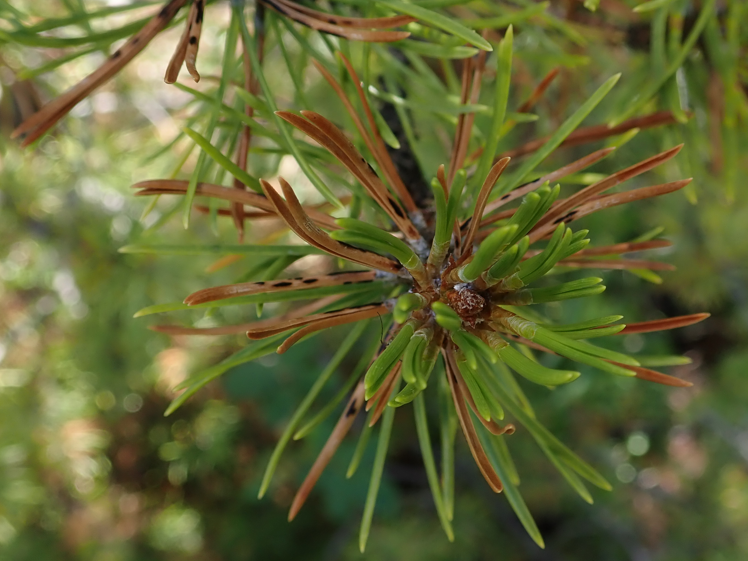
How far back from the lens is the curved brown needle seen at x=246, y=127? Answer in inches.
approximately 4.6 inches
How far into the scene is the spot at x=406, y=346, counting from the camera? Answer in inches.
approximately 3.6 inches
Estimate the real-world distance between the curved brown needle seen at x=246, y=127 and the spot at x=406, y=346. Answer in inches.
approximately 2.1 inches
